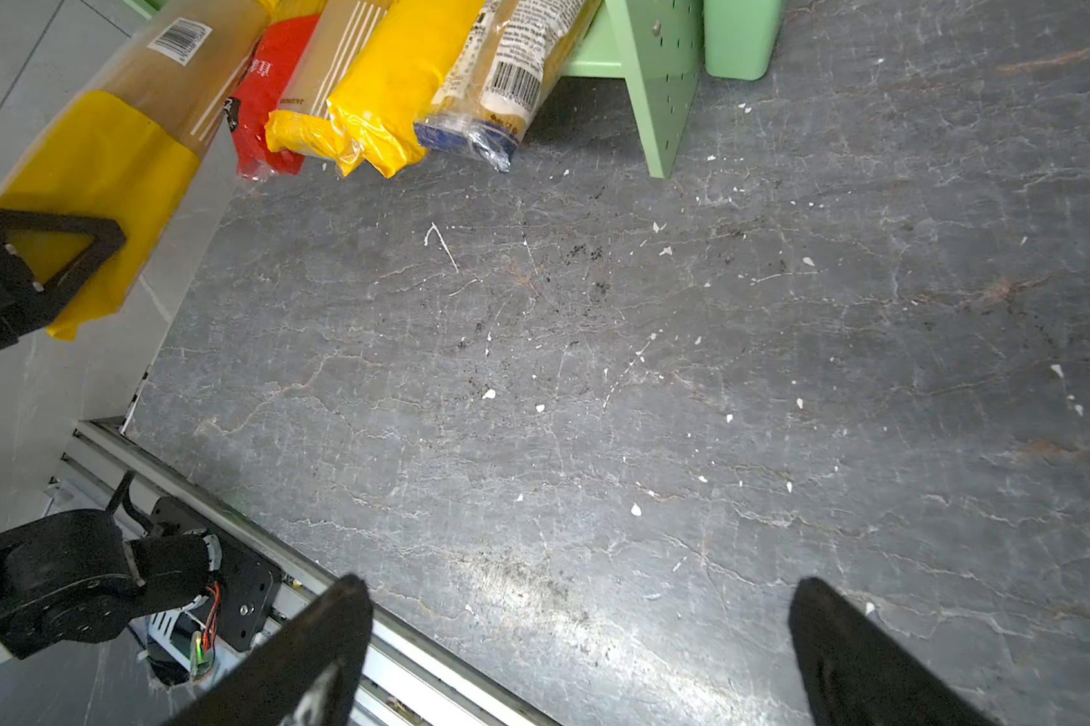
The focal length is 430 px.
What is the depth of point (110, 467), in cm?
51.9
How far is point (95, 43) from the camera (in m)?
0.497
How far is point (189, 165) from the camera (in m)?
0.327
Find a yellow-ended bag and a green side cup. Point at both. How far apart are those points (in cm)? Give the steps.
Yellow-ended bag: pixel (379, 98), depth ≈ 28.5 cm
Green side cup: pixel (740, 60), depth ≈ 36.7 cm
Gap in the image plane ≈ 27.7 cm
Depth gap = 36.7 − 28.5 = 8.2 cm
Straight-line distance = √(gap in the image plane² + depth gap²) = √(27.7² + 8.2²) = 28.9 cm
